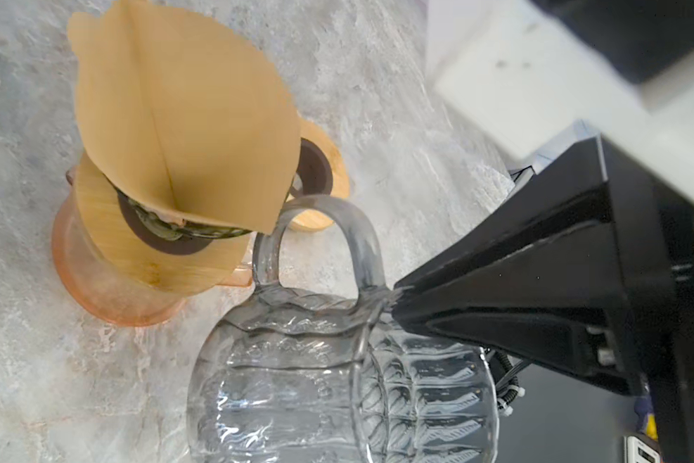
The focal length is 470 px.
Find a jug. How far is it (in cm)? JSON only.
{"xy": [341, 412], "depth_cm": 16.2}
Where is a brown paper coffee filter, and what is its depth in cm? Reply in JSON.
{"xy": [186, 113], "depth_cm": 21.7}
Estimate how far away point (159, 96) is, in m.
0.211
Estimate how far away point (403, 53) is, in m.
0.593
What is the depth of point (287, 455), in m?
0.171
